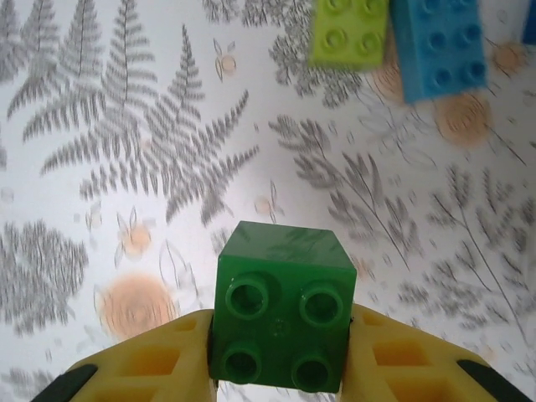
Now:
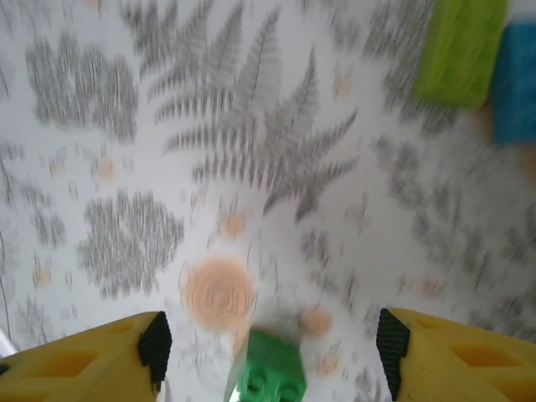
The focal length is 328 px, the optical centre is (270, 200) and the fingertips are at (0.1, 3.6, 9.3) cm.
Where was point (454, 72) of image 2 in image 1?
[340, 35]
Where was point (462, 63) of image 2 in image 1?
[347, 24]
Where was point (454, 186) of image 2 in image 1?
[367, 157]
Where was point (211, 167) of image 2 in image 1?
[99, 181]
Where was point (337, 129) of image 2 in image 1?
[228, 117]
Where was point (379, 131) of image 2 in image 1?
[277, 109]
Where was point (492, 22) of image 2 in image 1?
out of view
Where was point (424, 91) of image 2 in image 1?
[315, 59]
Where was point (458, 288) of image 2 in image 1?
[386, 262]
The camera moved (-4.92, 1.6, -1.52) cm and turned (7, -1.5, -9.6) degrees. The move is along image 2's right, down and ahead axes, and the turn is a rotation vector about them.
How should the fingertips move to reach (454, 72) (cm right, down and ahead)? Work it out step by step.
In image 1: (340, 35)
Lens distortion: small
Without the rotation = (340, 35) rotated by (-7, 1.5, 9.6) degrees = (368, 95)
Disparity in x = 368 - 454 = -86 px
Pixels from centre = 368 - 270 = 98 px
Depth = (focal length * move right - pixels from centre * move ahead) / disparity = (328 * (-4.92) - 98 * (-1.52)) / (-86) = (-1613.76 - (-148.96)) / (-86) = -1464.8 / (-86) = 17.0 cm
Right of the camera ~ 9.7 cm
Down from the camera ~ -6.7 cm
From the fingertips = (right, down, depth) - fingertips = (9.7, -6.7, 17.0) - (0.1, 3.6, 9.3) = (9.6, -10.3, 7.7) cm
Would closing now pinch that exact spot? no
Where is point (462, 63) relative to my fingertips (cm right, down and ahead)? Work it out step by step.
In image 1: (347, 24)
Lens distortion: small
Without the rotation = (347, 24) rotated by (-7, 1.5, 9.6) degrees = (376, 86)
Disparity in x = 376 - 462 = -86 px
Pixels from centre = 376 - 270 = 106 px
Depth = (focal length * move right - pixels from centre * move ahead) / disparity = (328 * (-4.92) - 106 * (-1.52)) / (-86) = (-1613.76 - (-161.12)) / (-86) = -1452.64 / (-86) = 16.9 cm
Right of the camera ~ 10.0 cm
Down from the camera ~ -7.2 cm
From the fingertips = (right, down, depth) - fingertips = (10.0, -7.2, 16.9) - (0.1, 3.6, 9.3) = (9.9, -10.8, 7.6) cm
Would closing now pinch that exact spot? no
